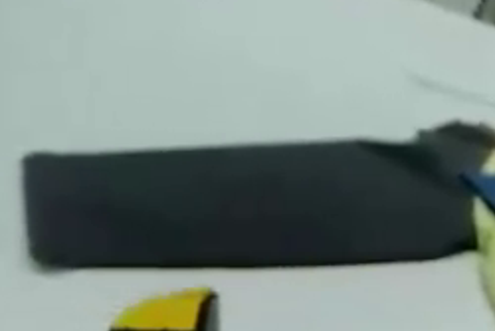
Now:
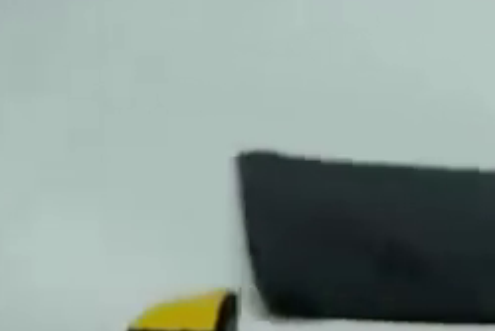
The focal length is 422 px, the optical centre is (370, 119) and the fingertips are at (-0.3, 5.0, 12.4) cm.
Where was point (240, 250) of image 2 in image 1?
[20, 237]
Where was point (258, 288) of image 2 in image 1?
[33, 265]
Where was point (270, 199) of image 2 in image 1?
[47, 191]
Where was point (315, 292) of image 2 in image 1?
[75, 259]
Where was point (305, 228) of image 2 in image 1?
[72, 211]
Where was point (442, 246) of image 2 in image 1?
[191, 213]
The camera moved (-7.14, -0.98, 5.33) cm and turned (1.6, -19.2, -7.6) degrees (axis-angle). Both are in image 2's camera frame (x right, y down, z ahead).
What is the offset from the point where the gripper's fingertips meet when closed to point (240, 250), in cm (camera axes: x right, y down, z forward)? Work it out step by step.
Same point in image 1: (20, 237)
Lens distortion: too large to triangulate
Depth ≈ 15.9 cm
Right of the camera ≈ -5.2 cm
Down from the camera ≈ 5.3 cm
From the fingertips = (right, down, depth) - fingertips = (-5.2, 5.3, 15.9) - (-0.3, 5.0, 12.4) = (-4.9, 0.3, 3.5) cm
Between the fingers? no
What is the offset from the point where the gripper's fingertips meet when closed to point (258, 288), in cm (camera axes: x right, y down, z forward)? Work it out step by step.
Same point in image 1: (33, 265)
Lens distortion: too large to triangulate
Depth ≈ 14.8 cm
Right of the camera ≈ -4.3 cm
Down from the camera ≈ 6.4 cm
From the fingertips = (right, down, depth) - fingertips = (-4.3, 6.4, 14.8) - (-0.3, 5.0, 12.4) = (-4.0, 1.4, 2.4) cm
Between the fingers? no
